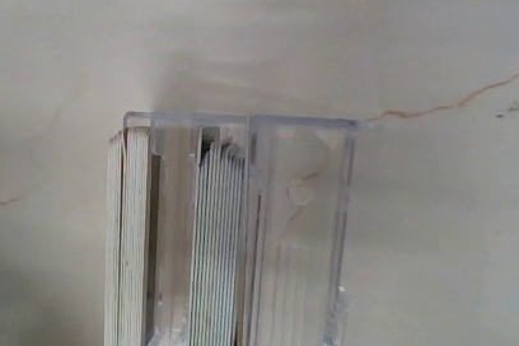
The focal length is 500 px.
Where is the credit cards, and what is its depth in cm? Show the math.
Location: (215, 247)
Edge pixels: (192, 254), (237, 257)
Span in pixels = √((237 − 192)² + (257 − 254)²) = 45 px
True span ≈ 1.1 cm
Depth = focal length × true span ÷ span in pixels = 500 × 1.1 ÷ 45 = 12.2 cm
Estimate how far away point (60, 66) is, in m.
0.24
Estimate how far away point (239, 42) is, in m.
0.21
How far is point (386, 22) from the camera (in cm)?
18.5
